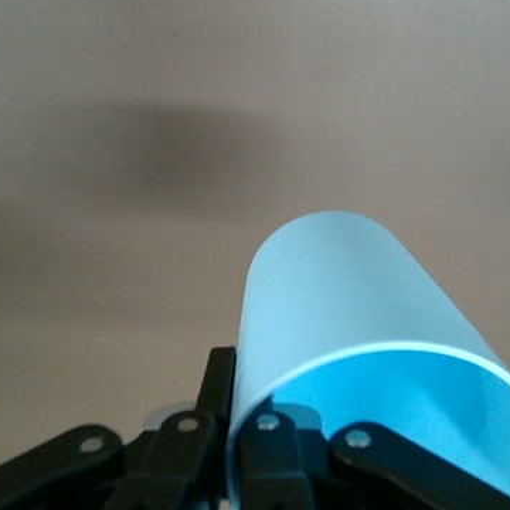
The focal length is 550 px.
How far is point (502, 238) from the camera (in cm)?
40.1
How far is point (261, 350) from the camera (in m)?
0.134
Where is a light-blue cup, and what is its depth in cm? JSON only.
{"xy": [352, 335], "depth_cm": 11.8}
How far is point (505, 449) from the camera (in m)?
0.141
